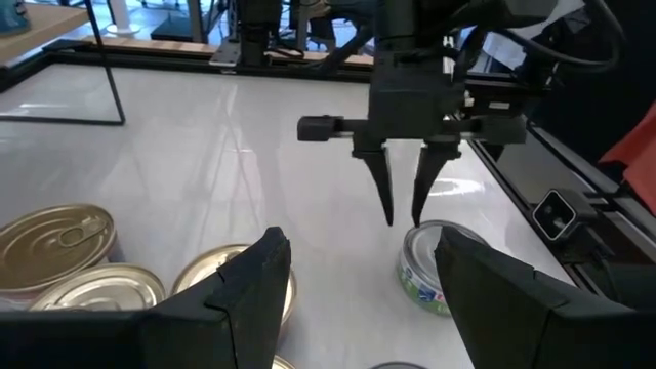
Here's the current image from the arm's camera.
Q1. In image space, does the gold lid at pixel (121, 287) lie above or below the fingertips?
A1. Below.

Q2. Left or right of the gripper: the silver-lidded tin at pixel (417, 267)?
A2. Right.

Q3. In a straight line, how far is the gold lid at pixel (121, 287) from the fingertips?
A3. ~199 millimetres.

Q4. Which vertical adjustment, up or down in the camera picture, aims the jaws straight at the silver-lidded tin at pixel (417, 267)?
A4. Down.

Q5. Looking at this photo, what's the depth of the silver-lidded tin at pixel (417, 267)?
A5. ~284 millimetres.

